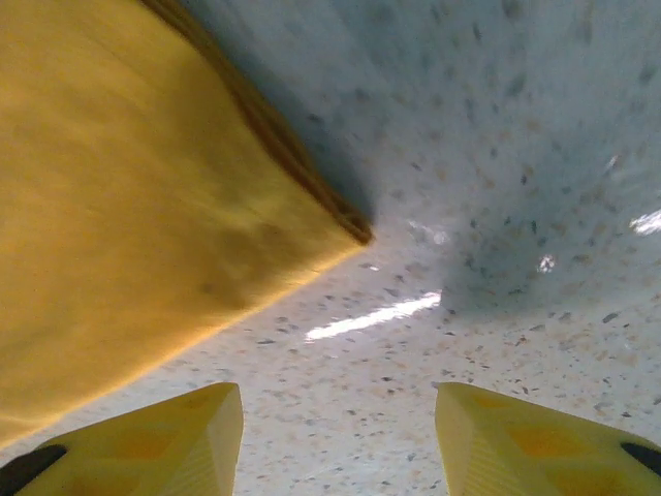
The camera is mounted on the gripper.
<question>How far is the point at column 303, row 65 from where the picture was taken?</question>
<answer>around 3.1 in</answer>
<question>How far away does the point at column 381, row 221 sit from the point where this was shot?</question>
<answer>around 3.7 in</answer>
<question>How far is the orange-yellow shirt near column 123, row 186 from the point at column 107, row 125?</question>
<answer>around 0.6 in</answer>
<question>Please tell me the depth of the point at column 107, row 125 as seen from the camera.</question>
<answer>around 3.7 in</answer>
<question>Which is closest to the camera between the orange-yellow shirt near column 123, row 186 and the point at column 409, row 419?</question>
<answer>the orange-yellow shirt near column 123, row 186</answer>
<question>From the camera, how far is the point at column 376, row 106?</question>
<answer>around 3.2 in</answer>
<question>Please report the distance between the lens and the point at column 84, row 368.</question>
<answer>around 5.8 in</answer>
